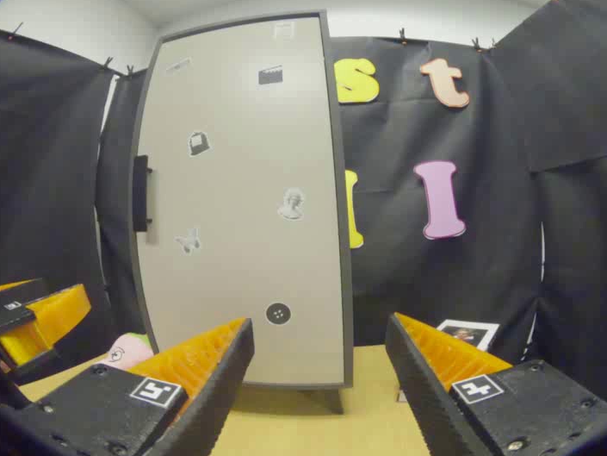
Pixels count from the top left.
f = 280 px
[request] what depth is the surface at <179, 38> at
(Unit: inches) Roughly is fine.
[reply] 17 in
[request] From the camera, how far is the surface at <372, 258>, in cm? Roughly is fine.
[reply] 108 cm
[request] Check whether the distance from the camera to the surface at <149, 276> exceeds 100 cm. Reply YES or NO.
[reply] NO
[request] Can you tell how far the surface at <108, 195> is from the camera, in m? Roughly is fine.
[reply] 1.08 m
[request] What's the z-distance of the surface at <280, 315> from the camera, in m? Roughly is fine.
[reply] 0.43 m
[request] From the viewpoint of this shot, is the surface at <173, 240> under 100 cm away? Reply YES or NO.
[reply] YES
